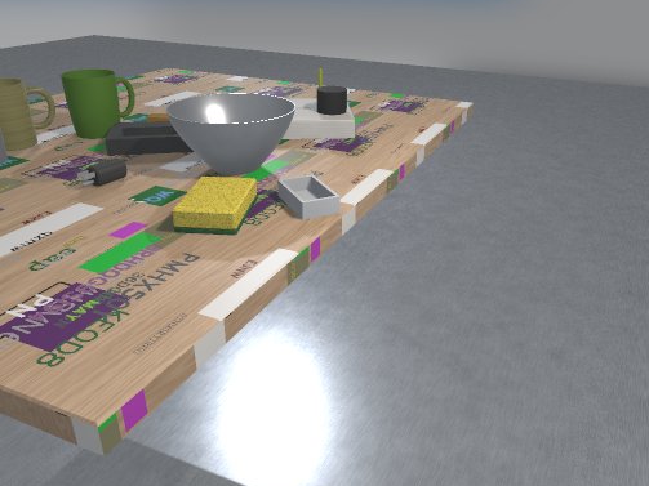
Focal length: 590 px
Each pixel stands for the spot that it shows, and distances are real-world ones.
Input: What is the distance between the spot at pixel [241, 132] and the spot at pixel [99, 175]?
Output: about 0.194 meters
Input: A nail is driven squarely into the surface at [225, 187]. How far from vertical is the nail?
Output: about 0°
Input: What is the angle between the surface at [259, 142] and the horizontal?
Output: about 59°
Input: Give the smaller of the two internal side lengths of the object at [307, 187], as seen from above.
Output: about 0.040 meters
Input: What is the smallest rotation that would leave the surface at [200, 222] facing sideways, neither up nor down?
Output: about 1°
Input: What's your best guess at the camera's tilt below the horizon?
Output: about 27°
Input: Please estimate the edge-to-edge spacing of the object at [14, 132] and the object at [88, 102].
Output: about 0.018 meters
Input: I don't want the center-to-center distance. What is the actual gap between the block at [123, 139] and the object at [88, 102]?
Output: about 0.010 meters
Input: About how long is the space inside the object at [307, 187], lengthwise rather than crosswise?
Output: about 0.075 meters
